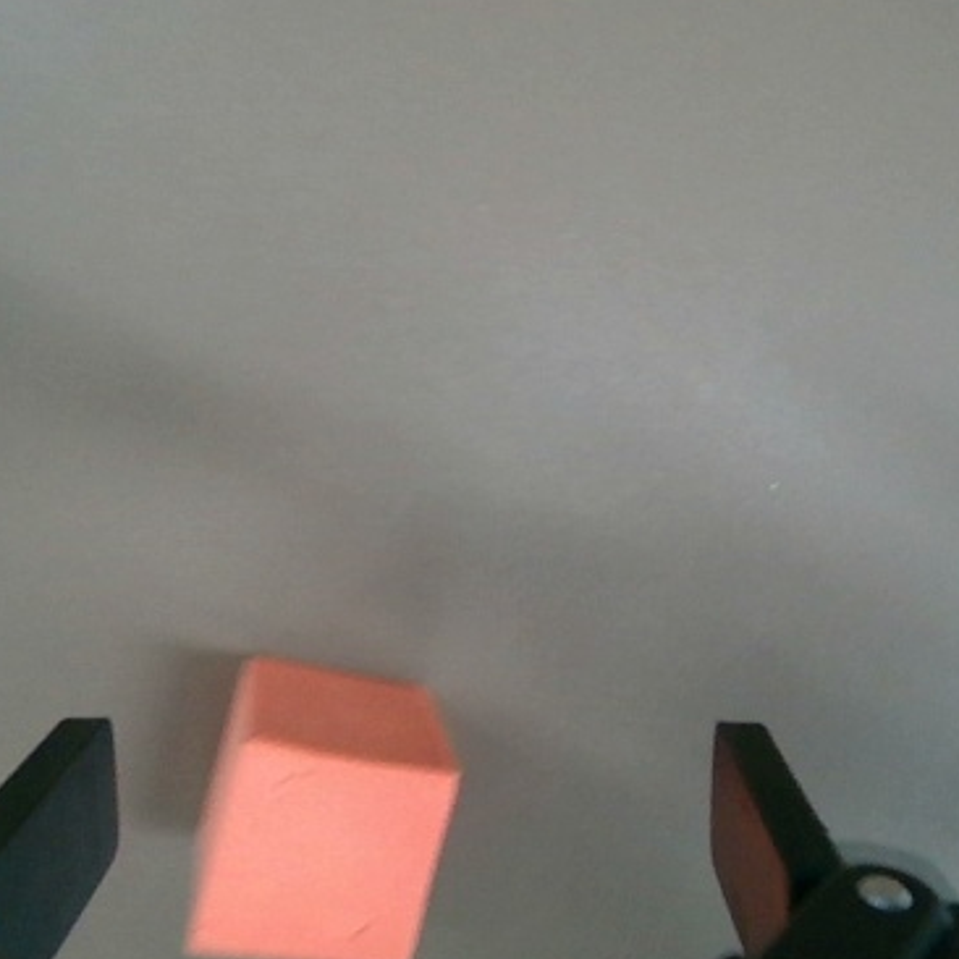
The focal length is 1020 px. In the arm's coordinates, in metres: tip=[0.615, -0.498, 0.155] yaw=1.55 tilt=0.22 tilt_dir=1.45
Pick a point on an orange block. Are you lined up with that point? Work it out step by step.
Orange block: at (331, 797)
Where the gripper would land: (335, 542)
Gap right in the image ≈ -0.007 m
Gap up in the image ≈ -0.052 m
Image right, in the arm's axes = (cos(yaw), sin(yaw)) = (cos(1.55), sin(1.55)) = (0.021, 1.000)
Image up, in the arm's axes = (-sin(yaw), cos(yaw)) = (-1.000, 0.021)
Move = gap right × image right + gap up × image up = -0.007 × (0.021, 1.000) + (-0.052) × (-1.000, 0.021) = (0.052, -0.008) m
New position = tip + move = (0.615, -0.498) + (0.052, -0.008) = (0.667, -0.506) m
Length of the move = √(0.052² + (-0.008)²) = 0.053 m
Lined up (within 0.02 m)? 0.053 ≥ 0.02, so no
